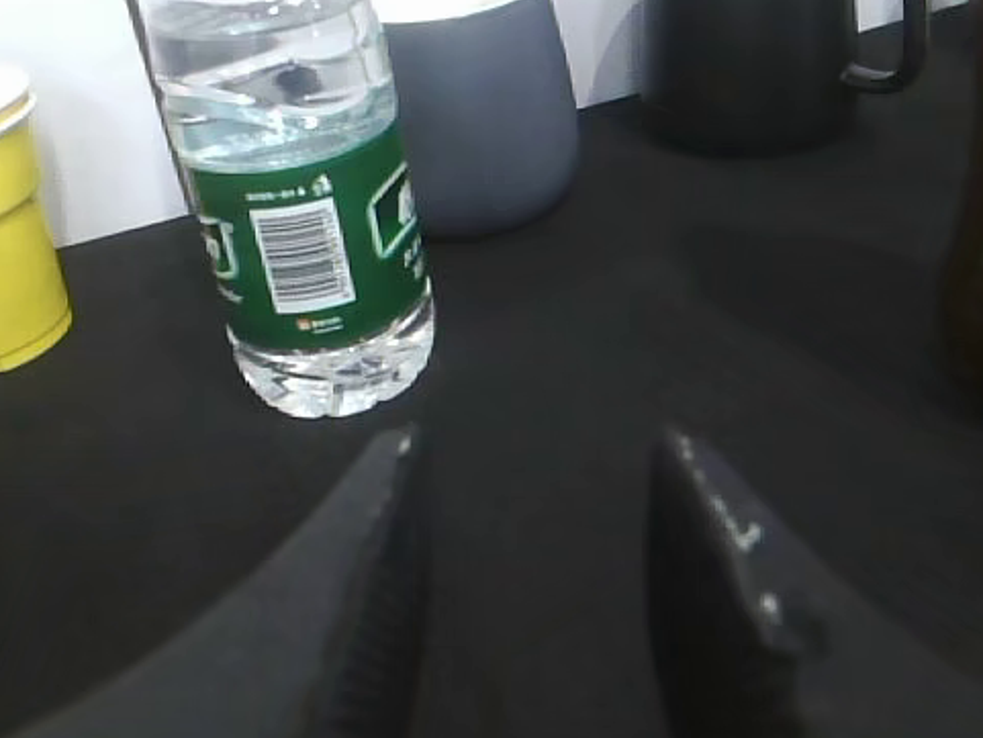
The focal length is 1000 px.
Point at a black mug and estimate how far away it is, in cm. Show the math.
Location: (753, 72)
Edge pixels: (644, 24), (926, 24)
Size in pixels = 926 - 644 = 282 px
Real size ≈ 10.7 cm
Distance = focal length × real size / size in pixels = 1000 × 10.7 / 282 = 37.9 cm
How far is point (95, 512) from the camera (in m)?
0.255
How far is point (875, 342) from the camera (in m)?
0.279
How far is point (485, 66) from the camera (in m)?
0.337
